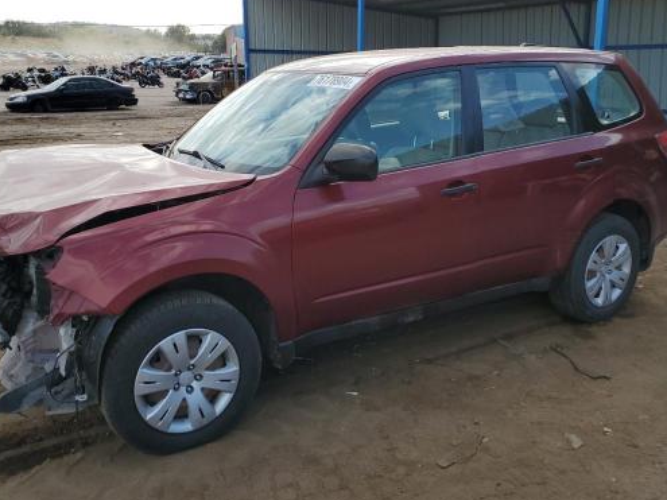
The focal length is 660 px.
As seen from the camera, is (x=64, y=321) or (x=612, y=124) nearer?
(x=64, y=321)

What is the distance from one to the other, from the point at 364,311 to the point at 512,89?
1.72 metres

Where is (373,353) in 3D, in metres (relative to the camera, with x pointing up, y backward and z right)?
(-0.65, -4.19, 0.25)

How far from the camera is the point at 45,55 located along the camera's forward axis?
7145cm

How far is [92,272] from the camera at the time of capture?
2763mm

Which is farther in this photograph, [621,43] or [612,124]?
[621,43]

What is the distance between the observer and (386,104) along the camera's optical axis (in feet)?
11.9

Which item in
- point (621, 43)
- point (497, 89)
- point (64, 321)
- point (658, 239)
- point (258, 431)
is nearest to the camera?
point (64, 321)

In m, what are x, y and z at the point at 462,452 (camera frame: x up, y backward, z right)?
(-0.95, -3.16, 0.61)

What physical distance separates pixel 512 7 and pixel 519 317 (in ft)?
63.9

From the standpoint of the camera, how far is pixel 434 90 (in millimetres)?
3831

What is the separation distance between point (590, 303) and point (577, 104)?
135cm

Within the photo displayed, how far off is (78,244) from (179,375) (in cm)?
76

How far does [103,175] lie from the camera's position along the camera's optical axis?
3293 millimetres

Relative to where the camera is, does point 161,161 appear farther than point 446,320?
No

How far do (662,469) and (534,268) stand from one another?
1514 mm

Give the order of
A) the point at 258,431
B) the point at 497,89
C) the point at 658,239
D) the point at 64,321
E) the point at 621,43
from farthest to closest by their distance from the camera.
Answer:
the point at 621,43 > the point at 658,239 > the point at 497,89 > the point at 258,431 > the point at 64,321

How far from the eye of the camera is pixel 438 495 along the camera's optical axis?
2855 mm

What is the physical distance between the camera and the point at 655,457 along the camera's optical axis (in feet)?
10.3

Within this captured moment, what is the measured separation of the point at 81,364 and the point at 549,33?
70.2 feet

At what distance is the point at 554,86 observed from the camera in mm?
4338

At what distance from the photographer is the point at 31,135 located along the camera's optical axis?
15765 mm

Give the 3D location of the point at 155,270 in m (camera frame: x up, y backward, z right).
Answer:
(-0.09, -2.87, -0.78)
